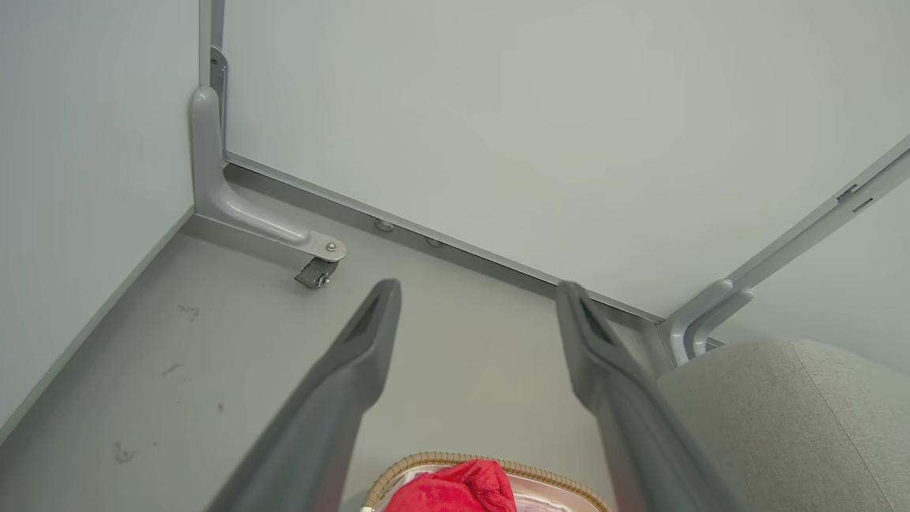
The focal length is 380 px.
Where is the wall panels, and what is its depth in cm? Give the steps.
Pixel: (514, 118)
Edge pixels: (249, 157), (878, 157)
Size in the image = 878 - 249 = 629 px
Actual size ≈ 101.3 cm
Depth = focal length × actual size / size in the image = 380 × 101.3 / 629 = 61.2 cm
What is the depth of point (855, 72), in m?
0.495
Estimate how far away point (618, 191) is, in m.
0.643
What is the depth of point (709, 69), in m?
0.502
